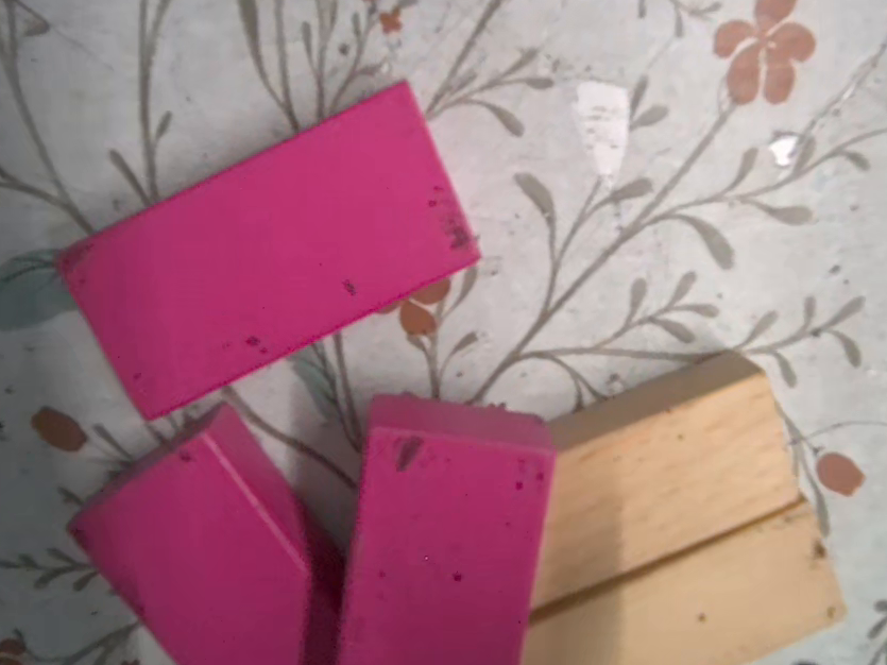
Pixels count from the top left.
Prompt: Estimate the actual length of the purple block at (310, 236). [millimetres]
Response: It's about 58 mm long.

Prompt: The magenta block at (459, 466) is how far from the camera (millimetres)?
Response: 104 mm from the camera.

Prompt: Give the depth of the purple block at (310, 236) relative to the camera. [millimetres]
Response: It's 110 mm away.

